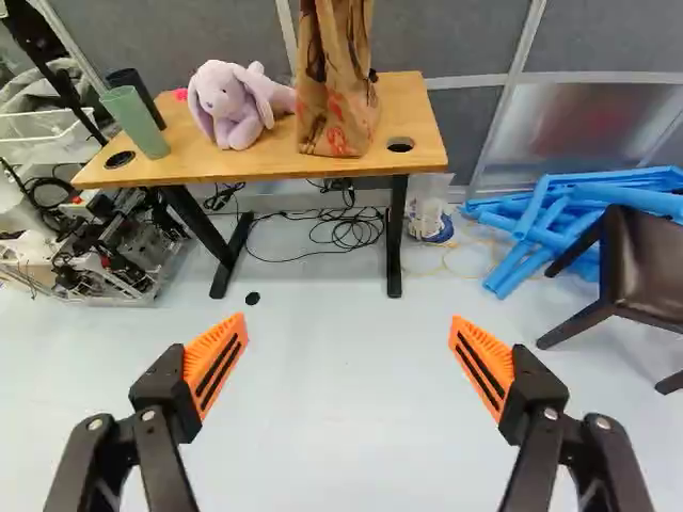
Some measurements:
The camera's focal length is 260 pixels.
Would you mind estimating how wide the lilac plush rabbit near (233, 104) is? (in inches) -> 9.6
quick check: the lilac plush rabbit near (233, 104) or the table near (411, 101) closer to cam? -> lilac plush rabbit
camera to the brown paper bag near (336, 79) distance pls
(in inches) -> 20.1
